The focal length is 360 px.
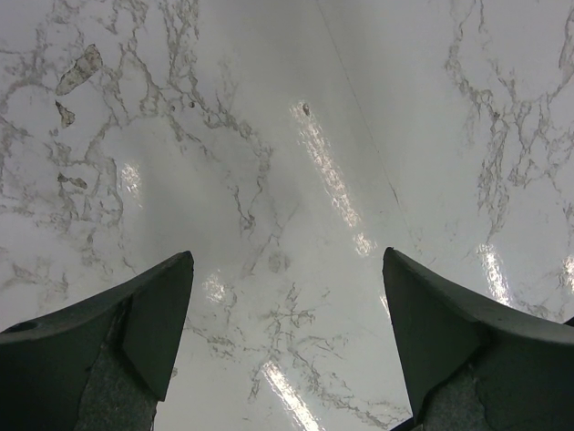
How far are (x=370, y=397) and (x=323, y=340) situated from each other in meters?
0.065

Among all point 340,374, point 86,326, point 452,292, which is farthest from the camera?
point 340,374

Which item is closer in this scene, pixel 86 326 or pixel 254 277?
pixel 86 326

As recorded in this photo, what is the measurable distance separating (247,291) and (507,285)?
7.26 inches

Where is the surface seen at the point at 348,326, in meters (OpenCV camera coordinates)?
(0.040, 0.072, 0.229)

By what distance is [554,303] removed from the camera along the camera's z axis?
0.266 meters

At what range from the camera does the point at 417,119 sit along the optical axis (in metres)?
0.199

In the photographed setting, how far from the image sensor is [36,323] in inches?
3.11

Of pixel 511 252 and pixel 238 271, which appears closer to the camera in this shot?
pixel 238 271

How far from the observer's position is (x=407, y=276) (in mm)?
118

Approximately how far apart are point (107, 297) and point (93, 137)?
10.1 centimetres

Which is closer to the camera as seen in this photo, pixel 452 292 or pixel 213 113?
pixel 452 292

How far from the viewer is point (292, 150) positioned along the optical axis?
189mm

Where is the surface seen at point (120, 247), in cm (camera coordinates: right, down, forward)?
(-8.5, 1.6, 18.3)

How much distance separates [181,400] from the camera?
217 mm

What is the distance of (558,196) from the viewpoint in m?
0.237

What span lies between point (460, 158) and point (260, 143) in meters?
0.121

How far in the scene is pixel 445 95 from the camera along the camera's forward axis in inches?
7.83

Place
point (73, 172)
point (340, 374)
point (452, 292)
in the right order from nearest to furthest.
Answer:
1. point (452, 292)
2. point (73, 172)
3. point (340, 374)

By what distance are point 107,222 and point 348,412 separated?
0.203 meters

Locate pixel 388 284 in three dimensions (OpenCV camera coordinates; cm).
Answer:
(4.0, 2.8, 14.2)

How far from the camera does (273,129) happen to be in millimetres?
184

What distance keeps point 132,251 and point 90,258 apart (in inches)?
0.81
